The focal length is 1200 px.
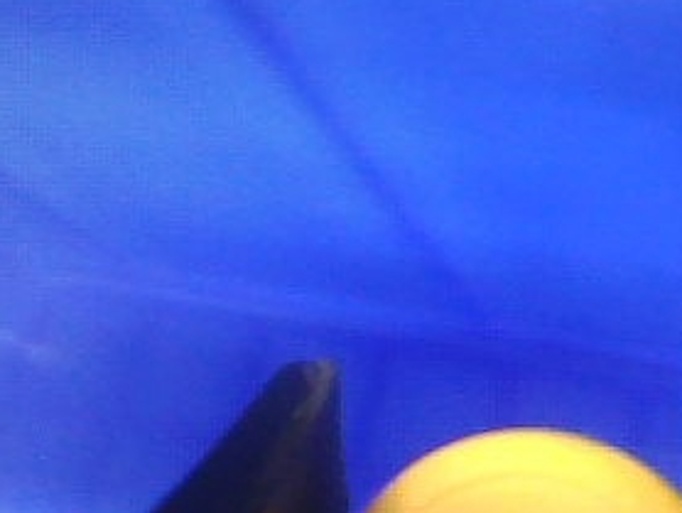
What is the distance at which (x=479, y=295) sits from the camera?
17.4 centimetres

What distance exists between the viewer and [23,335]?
224 millimetres

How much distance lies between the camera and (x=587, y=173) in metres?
0.122

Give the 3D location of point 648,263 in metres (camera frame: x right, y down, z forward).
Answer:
(0.037, 0.001, 0.143)

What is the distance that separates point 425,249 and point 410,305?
0.028 meters

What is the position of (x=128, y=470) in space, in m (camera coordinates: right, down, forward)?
(-0.034, 0.034, 0.210)

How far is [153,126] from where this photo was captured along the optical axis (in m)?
0.146

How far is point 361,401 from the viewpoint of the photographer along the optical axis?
20.0 cm

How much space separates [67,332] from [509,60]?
0.136m

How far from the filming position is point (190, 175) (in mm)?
158

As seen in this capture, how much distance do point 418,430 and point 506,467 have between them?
9.5 cm

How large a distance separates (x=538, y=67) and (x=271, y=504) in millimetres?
43

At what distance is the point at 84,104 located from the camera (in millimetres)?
145

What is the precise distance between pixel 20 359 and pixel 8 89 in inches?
3.36

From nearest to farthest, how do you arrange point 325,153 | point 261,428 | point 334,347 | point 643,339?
1. point 261,428
2. point 325,153
3. point 643,339
4. point 334,347

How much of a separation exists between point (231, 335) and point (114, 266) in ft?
0.075

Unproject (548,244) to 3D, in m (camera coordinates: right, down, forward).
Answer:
(0.025, -0.001, 0.146)

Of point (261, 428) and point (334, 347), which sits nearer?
point (261, 428)

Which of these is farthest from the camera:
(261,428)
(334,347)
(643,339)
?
(334,347)

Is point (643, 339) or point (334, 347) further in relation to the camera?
point (334, 347)

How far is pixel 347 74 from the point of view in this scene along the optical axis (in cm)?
11.6

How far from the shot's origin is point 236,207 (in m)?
0.166
